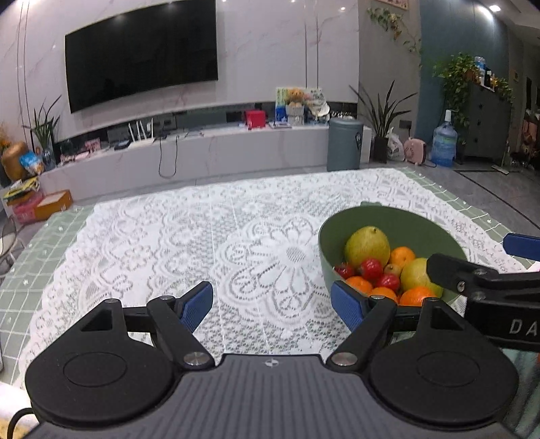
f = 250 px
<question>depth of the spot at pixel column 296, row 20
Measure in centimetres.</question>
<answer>149 centimetres</answer>
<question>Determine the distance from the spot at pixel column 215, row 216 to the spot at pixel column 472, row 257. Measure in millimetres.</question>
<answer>511 millimetres</answer>
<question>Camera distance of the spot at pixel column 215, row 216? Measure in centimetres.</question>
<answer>50 centimetres</answer>
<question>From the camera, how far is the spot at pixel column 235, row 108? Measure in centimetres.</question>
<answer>183 centimetres</answer>
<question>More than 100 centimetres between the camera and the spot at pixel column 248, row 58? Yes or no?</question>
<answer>yes</answer>
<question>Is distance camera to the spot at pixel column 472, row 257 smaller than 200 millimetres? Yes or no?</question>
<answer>no</answer>
